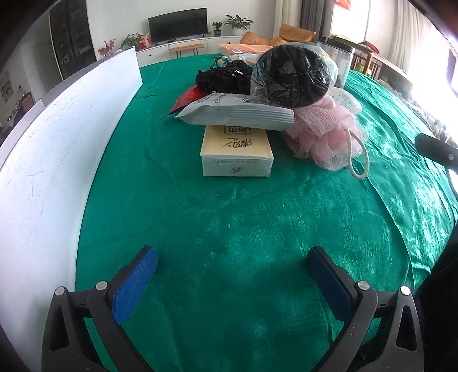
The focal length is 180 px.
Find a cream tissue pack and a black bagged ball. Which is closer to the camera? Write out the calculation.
Cream tissue pack: pixel (236, 149), depth ≈ 12.7 cm
Black bagged ball: pixel (292, 76), depth ≈ 10.2 cm
Depths: 10.2 < 12.7
Closer: black bagged ball
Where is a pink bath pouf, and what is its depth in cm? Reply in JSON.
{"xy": [329, 129], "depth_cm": 11.8}
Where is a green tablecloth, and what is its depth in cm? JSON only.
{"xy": [229, 217], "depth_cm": 12.4}
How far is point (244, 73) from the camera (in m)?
0.196
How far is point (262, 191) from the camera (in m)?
0.138
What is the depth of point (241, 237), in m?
0.116
